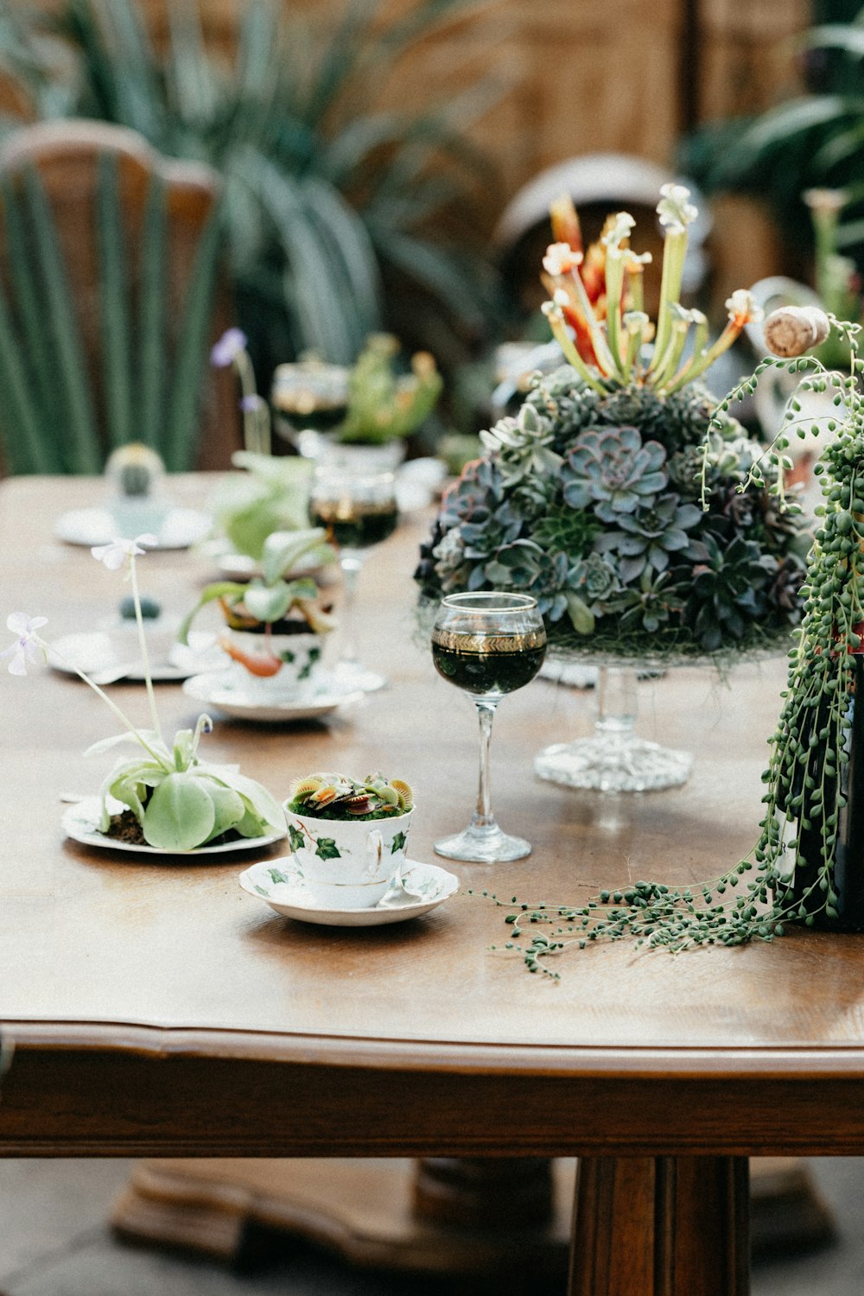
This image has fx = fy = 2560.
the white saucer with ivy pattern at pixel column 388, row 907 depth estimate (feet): 5.2
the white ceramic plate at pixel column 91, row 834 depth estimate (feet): 5.6
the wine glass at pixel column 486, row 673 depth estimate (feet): 5.5
